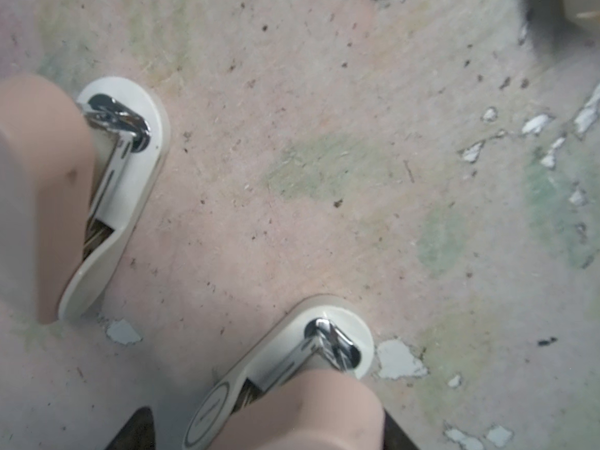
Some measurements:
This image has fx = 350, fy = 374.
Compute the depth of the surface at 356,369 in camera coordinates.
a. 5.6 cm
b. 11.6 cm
b
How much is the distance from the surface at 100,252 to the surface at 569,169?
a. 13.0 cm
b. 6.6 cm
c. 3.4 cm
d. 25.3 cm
a
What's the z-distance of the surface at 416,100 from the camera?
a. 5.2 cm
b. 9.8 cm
b
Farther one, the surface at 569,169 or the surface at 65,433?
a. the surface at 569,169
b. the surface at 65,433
b
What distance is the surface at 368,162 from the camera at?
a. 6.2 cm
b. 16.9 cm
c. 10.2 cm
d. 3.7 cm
c
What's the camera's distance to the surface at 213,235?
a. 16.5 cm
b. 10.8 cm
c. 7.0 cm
b
